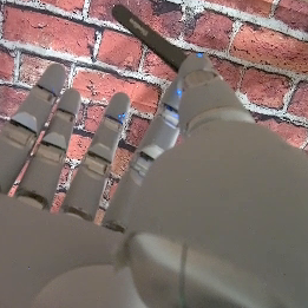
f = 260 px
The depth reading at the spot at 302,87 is 0.573 m.
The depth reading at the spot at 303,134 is 0.590 m.
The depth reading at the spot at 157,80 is 0.560 m.
